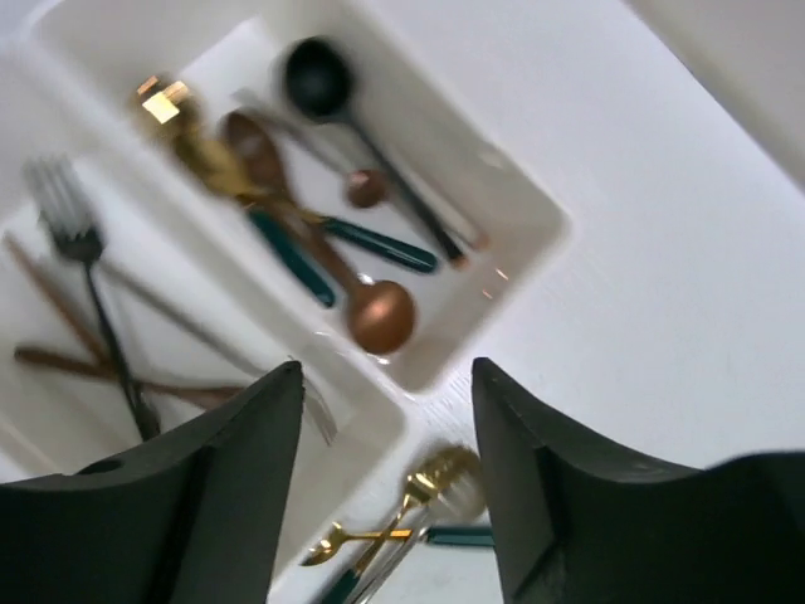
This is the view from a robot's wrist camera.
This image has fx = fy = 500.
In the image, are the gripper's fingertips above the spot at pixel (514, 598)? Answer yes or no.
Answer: Yes.
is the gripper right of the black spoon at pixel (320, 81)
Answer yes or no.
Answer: yes
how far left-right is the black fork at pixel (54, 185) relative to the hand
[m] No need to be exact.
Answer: 0.21 metres left, roughly.
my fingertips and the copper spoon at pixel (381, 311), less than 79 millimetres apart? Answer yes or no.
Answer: no
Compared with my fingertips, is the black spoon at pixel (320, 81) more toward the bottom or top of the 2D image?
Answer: The black spoon at pixel (320, 81) is nearer the top of the 2D image than the fingertips.
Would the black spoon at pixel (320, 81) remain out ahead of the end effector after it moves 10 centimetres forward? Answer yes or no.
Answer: yes
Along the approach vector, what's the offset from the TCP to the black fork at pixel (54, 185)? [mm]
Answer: I'd say 167 millimetres.
